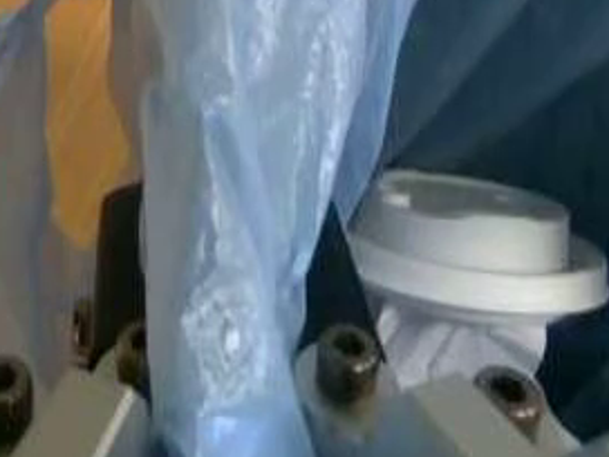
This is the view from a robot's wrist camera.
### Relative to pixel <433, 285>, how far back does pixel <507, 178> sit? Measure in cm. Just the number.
4.1

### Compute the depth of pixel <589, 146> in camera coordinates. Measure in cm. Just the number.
25.2

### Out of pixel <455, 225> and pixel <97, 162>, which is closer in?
pixel <455, 225>

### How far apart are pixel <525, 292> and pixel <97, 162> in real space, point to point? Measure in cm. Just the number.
33.4

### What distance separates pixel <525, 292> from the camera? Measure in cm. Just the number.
22.5

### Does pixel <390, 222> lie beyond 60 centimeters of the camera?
no

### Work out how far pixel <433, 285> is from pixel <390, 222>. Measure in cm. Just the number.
1.9

